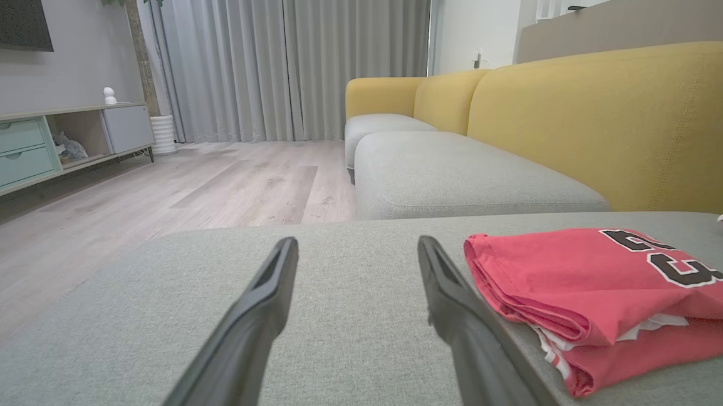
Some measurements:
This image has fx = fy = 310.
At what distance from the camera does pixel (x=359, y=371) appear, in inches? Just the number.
8.2
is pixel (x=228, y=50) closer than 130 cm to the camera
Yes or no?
no
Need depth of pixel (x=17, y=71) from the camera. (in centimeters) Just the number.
173.0
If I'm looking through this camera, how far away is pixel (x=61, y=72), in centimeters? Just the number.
204.3
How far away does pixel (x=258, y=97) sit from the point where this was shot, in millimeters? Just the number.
3462
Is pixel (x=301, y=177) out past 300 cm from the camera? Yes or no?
no
